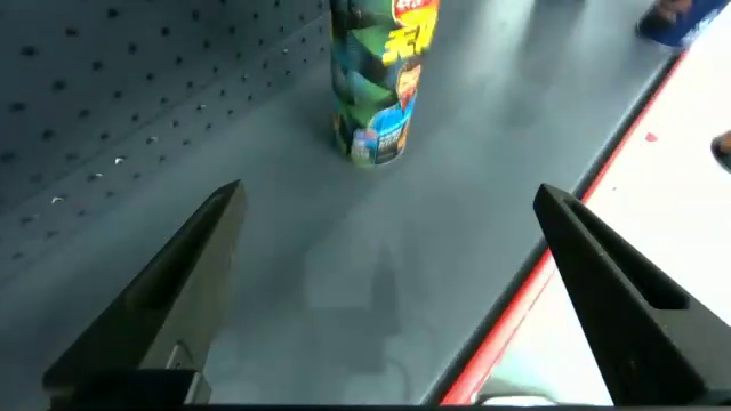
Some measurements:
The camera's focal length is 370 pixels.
Q: Estimate, in the real 3D scene, the distance from the spot at (97, 307) to the spot at (109, 233).
A: 65 mm.
Q: Please compare the spot at (97, 307) and the spot at (641, 120) and say which is nearer to the camera.
A: The spot at (97, 307).
Q: the depth at the spot at (379, 35)?
A: 228 mm.
Q: How far are the spot at (564, 128) and the spot at (512, 351) from each other?
A: 236 mm.
Q: distance camera the spot at (512, 351)
A: 290 mm.
Q: how far apart the spot at (303, 19) and the spot at (641, 120)
A: 366 mm.
Q: Along the viewing direction, how far away is the spot at (564, 128)?
A: 388 mm.
Q: Which would the camera see as farther away: the spot at (303, 19) or the spot at (109, 233)?
A: The spot at (303, 19).
